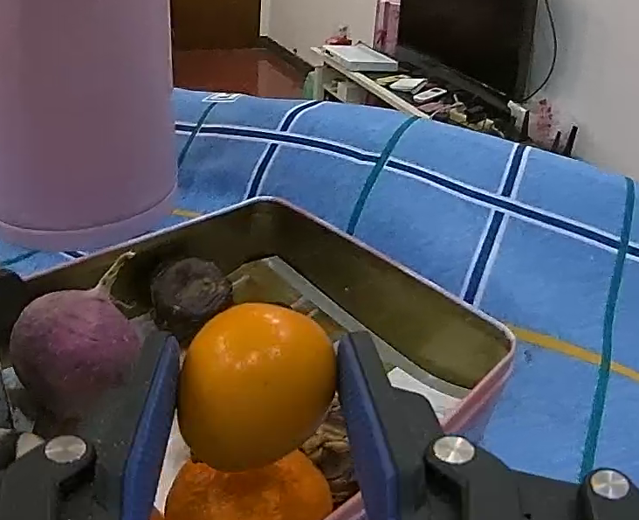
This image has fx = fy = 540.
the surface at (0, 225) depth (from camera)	28.5 cm
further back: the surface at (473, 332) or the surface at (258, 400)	the surface at (473, 332)
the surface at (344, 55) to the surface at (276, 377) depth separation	202.0 cm
